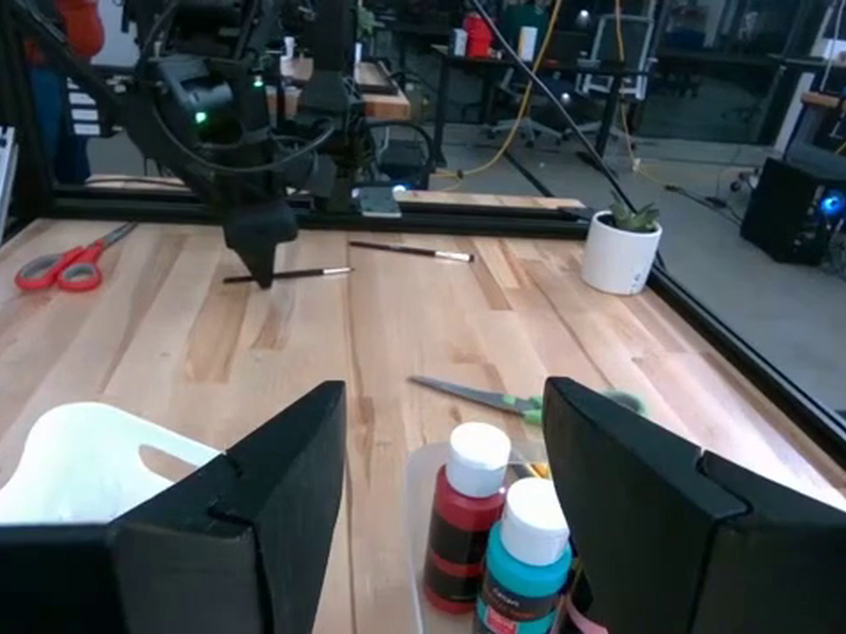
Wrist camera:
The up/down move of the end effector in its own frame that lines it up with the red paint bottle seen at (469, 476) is 9.4 centimetres down.
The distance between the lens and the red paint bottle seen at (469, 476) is 24.2 centimetres.
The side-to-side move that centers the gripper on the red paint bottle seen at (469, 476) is 1.7 centimetres to the right.
